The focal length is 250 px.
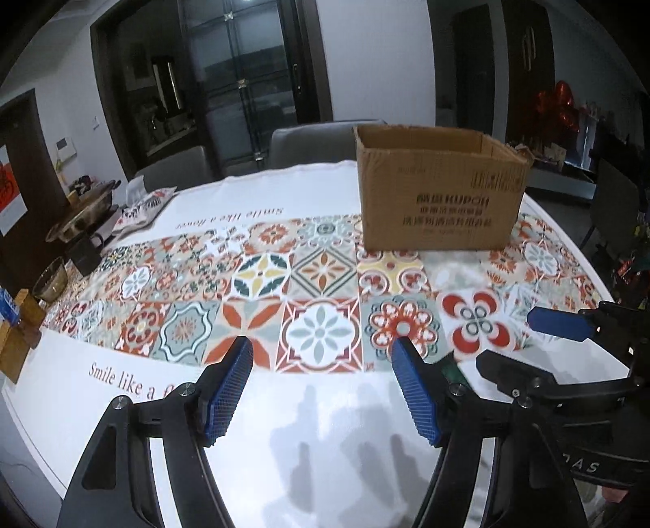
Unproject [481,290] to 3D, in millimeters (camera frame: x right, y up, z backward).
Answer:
(205, -18, -275)

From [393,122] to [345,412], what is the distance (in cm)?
143.1

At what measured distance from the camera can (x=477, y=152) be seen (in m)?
0.336

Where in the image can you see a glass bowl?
(50, 280)

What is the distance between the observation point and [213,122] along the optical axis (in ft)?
4.165

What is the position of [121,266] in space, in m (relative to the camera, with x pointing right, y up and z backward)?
(-0.458, 0.022, -0.436)

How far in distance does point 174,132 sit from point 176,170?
2594 mm

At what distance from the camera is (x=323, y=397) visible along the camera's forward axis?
215 millimetres

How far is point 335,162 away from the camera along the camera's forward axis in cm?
67.2

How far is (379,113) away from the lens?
1.140 metres

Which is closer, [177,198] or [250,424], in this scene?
[250,424]

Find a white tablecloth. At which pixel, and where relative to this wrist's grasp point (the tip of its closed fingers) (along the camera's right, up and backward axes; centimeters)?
(308,190), offset (-3.0, 22.4, -40.0)

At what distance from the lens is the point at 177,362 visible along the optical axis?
256 millimetres

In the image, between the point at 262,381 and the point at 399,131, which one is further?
the point at 399,131

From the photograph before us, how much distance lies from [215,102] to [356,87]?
0.856m

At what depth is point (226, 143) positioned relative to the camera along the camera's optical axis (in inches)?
54.82

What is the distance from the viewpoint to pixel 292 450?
181 mm

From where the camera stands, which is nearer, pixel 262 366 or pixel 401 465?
pixel 401 465

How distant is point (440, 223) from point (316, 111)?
127.1cm
